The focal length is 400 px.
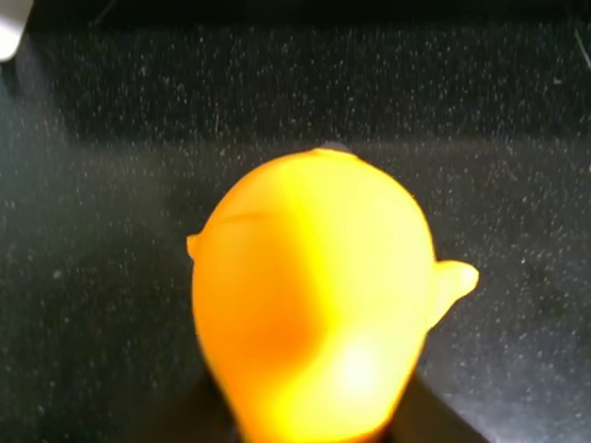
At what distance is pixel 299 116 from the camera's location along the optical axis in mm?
244

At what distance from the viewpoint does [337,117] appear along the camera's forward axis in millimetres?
242

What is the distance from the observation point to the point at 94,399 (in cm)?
18.8

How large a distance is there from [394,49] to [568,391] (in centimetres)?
21.2

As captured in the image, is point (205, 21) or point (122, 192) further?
point (205, 21)

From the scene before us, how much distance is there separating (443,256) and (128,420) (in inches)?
6.84

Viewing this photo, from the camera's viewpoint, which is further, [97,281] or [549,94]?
[549,94]

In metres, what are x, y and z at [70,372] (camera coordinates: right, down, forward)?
(-0.111, 0.075, 0.193)

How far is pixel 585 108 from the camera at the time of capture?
236 mm

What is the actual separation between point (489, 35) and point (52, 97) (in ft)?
0.95

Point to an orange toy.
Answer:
[313,307]

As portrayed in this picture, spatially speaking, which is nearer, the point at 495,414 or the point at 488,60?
the point at 495,414

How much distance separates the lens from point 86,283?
0.688ft

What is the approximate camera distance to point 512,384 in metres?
0.18

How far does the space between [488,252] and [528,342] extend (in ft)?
0.15

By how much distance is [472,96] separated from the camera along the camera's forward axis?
9.55 inches

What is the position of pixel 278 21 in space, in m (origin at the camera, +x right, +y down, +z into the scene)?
(-0.012, -0.137, 0.272)

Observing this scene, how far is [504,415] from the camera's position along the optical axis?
0.590 feet
